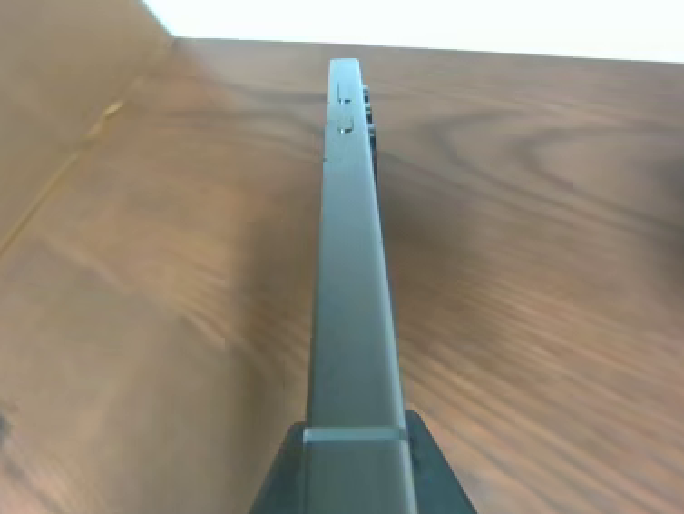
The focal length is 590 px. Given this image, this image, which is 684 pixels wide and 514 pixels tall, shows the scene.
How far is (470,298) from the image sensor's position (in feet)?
1.371

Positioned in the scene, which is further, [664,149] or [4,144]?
[4,144]

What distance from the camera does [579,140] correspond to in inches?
17.56

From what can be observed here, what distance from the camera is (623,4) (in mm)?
432

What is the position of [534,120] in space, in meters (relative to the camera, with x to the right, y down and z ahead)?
(0.155, -0.110, 0.476)

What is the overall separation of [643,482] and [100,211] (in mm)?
621

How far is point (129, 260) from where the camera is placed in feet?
2.052

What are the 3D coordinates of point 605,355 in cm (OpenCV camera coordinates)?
(15.9, 5.9, 35.7)

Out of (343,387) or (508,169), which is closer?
(343,387)

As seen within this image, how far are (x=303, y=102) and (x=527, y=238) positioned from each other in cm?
31.1

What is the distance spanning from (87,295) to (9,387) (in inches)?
4.81

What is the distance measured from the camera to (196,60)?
79.4 cm

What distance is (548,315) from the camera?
15.19 inches

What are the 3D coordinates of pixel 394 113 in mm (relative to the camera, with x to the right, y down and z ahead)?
(50, -135, 557)

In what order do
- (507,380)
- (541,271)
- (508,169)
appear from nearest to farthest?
(507,380), (541,271), (508,169)

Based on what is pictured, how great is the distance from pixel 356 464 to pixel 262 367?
40.6 cm

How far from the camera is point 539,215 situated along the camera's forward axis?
42.7 centimetres

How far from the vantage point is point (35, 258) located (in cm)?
71.9

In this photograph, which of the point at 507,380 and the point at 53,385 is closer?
the point at 507,380

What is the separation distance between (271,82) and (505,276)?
395 mm

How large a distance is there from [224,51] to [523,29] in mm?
418

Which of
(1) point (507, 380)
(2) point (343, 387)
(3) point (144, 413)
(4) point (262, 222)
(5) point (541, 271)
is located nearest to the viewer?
(2) point (343, 387)

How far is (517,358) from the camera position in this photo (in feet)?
1.247
